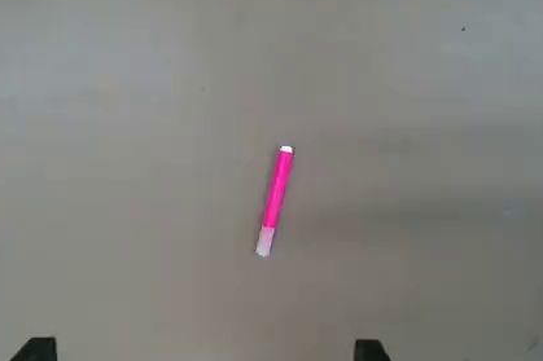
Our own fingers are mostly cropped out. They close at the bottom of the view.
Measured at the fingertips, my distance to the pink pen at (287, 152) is 430 mm.
